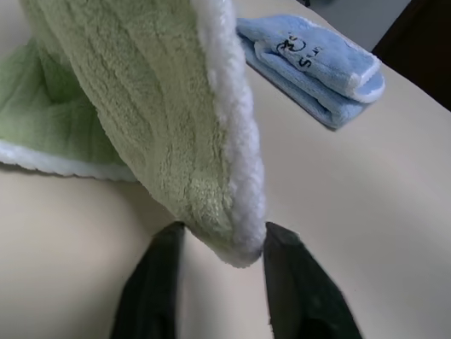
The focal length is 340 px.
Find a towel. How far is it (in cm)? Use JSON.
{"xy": [333, 78], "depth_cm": 31.9}
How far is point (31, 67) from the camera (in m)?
0.213
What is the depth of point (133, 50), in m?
0.107
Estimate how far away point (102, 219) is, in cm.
16.8
